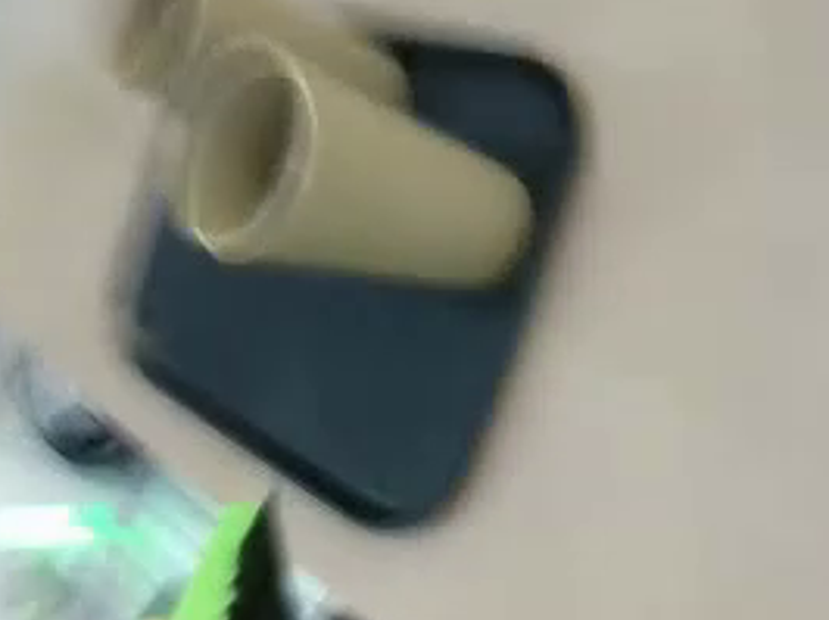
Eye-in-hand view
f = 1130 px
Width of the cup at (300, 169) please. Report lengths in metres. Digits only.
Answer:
0.080
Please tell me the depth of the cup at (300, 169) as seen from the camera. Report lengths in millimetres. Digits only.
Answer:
433
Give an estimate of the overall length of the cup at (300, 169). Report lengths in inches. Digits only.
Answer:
6.5
